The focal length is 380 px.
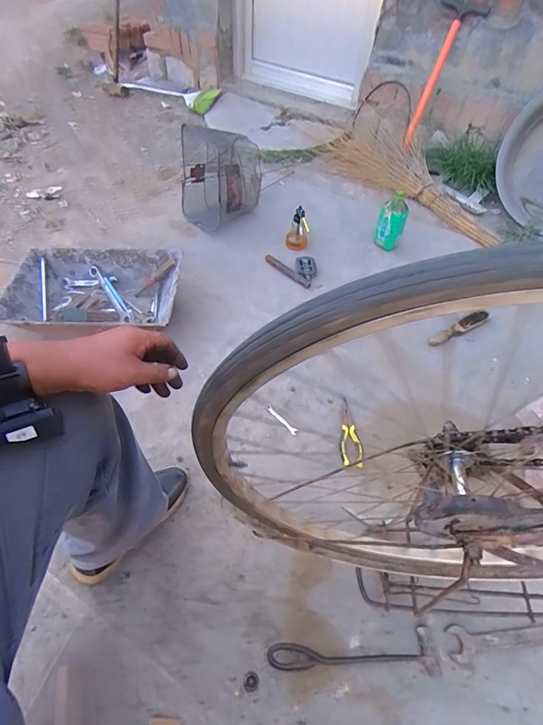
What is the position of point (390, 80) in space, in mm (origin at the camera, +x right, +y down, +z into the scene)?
(479, -1131, 1542)

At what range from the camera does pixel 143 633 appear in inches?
27.32

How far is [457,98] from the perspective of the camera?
1509mm

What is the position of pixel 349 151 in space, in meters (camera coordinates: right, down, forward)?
(0.340, -0.921, 1.679)

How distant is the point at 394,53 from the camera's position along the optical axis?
1.485m

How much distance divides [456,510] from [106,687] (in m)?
0.643

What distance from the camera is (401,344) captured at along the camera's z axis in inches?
45.52

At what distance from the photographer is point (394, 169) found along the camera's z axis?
1544 mm

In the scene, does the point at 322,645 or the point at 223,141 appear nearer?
the point at 322,645

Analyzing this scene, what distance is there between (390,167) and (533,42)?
566 mm

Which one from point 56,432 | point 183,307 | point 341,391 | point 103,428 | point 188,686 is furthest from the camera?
point 183,307

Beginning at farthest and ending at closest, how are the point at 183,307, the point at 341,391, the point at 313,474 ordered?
the point at 183,307
the point at 341,391
the point at 313,474

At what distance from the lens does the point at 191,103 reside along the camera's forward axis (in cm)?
185.3

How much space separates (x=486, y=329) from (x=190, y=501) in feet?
3.217

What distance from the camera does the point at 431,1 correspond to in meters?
1.358

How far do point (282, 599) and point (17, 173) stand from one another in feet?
6.462

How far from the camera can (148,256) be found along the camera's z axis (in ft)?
3.949

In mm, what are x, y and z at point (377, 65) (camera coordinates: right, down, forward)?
(427, -1201, 1551)

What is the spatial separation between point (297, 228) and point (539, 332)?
84.1 centimetres

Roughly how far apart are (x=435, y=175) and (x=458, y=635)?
1609 mm

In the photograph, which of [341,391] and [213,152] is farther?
[213,152]

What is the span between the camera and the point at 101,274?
4.072 ft

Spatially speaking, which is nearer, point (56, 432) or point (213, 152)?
point (56, 432)
